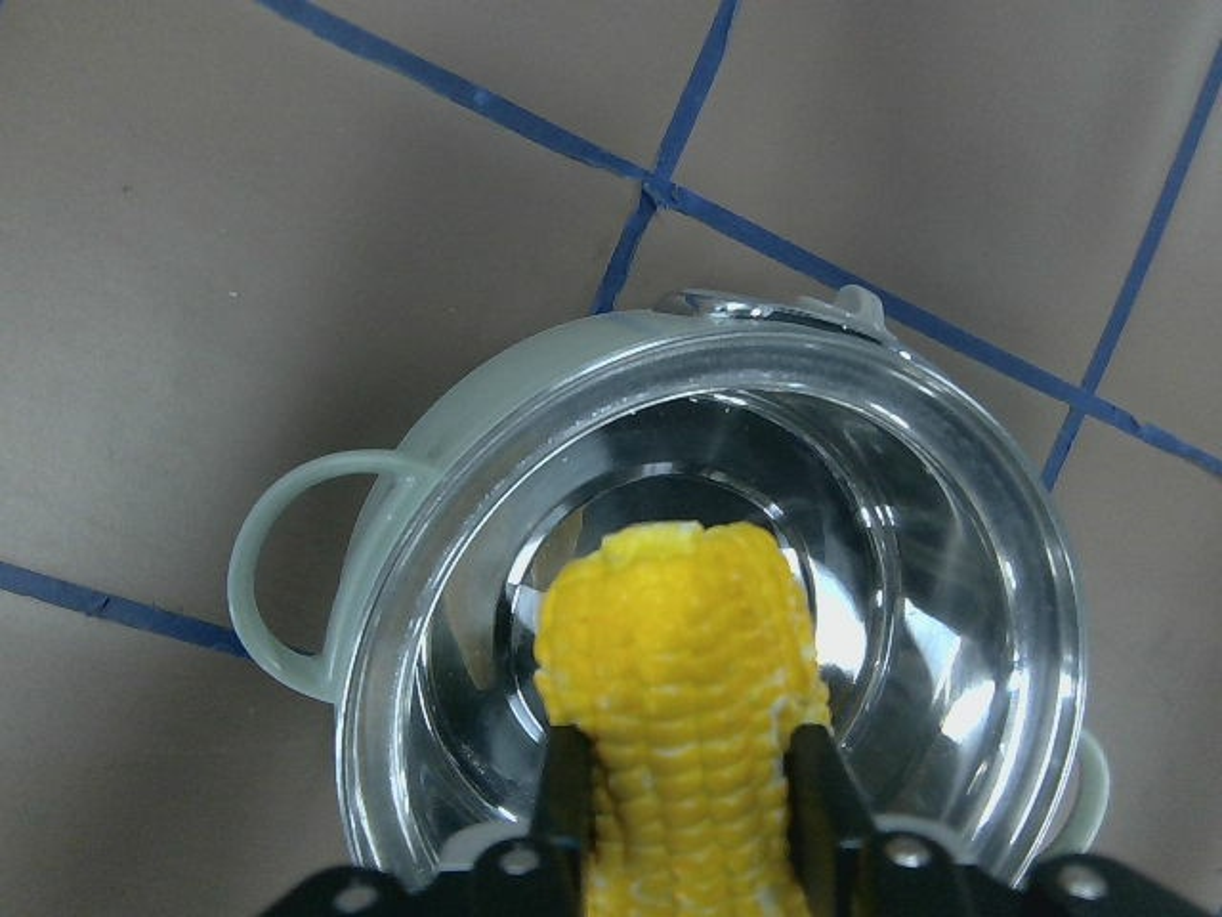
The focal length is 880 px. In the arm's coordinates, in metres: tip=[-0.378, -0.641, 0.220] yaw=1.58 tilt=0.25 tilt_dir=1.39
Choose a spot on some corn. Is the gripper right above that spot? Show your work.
Corn: pixel (676, 635)
Spot straight below the gripper: (682, 775)
Gap right in the image ≈ 0.002 m
Gap up in the image ≈ 0.024 m
Image right, in the arm's axes = (cos(yaw), sin(yaw)) = (cos(1.58), sin(1.58)) = (-0.009, 1.000)
Image up, in the arm's axes = (-sin(yaw), cos(yaw)) = (-1.000, -0.009)
Move = gap right · image right + gap up · image up = 0.002 · (-0.009, 1.000) + 0.024 · (-1.000, -0.009) = (-0.024, 0.002) m
New position = tip + move = (-0.378, -0.641) + (-0.024, 0.002) = (-0.402, -0.639) m
Distance to move = √((-0.024)² + 0.002²) = 0.024 m
Lined up (within 0.02 m)? 0.024 ≥ 0.02, so no
